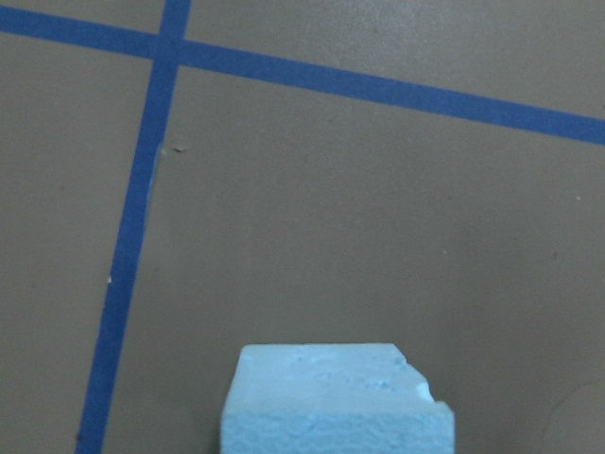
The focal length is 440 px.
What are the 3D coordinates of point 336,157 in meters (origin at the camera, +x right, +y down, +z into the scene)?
(0.013, -0.027, 0.170)

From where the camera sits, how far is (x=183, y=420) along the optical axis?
0.167 m

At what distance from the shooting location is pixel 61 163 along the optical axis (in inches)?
6.56

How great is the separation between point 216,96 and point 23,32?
0.078 meters

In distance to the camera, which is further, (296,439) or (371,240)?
(371,240)

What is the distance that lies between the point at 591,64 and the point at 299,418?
0.174 meters

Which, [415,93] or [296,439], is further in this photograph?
[415,93]

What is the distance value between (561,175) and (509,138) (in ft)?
0.083

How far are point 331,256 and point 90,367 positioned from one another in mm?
101

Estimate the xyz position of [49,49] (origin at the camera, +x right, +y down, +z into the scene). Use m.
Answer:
(-0.097, -0.068, 0.167)

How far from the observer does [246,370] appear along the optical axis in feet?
0.456

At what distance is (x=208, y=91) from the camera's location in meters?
0.169

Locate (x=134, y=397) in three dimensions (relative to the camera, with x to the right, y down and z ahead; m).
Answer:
(-0.064, 0.066, 0.167)

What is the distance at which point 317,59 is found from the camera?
0.559ft

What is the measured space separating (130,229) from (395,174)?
0.343 feet

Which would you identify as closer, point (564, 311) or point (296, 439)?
point (296, 439)

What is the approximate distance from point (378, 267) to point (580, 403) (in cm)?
9.7

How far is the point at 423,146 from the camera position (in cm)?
17.1

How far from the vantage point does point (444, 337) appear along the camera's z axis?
0.171 metres

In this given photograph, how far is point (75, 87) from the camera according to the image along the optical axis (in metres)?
0.167

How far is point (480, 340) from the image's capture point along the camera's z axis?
0.562 ft
